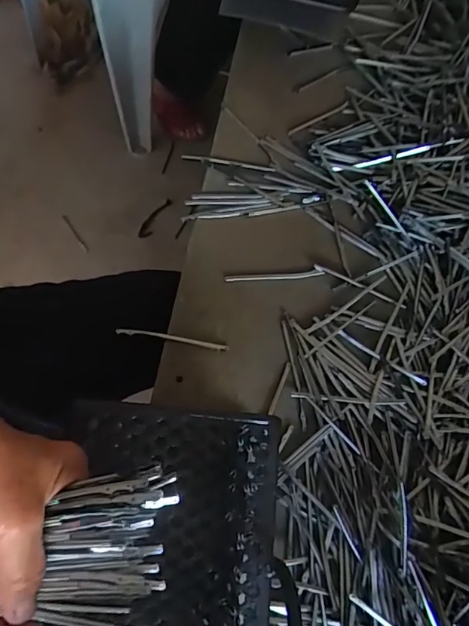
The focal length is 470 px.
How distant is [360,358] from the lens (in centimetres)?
44.7

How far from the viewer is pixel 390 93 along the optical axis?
0.549 m

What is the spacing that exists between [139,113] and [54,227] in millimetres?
322

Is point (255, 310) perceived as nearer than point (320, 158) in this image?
Yes

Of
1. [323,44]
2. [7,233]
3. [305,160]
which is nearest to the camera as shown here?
[305,160]

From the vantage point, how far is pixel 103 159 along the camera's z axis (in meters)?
1.173

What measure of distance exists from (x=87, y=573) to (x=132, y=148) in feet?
3.481

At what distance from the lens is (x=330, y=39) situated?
0.572m

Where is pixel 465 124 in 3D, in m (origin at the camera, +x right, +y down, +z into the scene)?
(0.249, -0.203, 0.502)

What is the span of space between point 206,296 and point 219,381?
84 millimetres

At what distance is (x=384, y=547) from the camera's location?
0.377 meters

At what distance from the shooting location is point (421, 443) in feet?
1.394

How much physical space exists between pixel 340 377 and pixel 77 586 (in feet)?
0.899

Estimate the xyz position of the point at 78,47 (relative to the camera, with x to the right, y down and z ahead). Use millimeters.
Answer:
(-396, -677, 1187)

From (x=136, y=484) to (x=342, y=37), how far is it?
56.9 cm

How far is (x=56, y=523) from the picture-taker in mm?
243

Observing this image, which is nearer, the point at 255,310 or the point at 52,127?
the point at 255,310

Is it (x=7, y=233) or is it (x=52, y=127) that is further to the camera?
(x=52, y=127)

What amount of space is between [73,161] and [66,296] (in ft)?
2.739

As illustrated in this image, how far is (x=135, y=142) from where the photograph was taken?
3.736 ft

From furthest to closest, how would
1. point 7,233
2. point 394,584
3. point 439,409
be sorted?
point 7,233 > point 439,409 > point 394,584

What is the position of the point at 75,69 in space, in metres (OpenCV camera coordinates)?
(-0.411, -0.632, 1.209)

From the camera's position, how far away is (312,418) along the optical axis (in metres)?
0.423
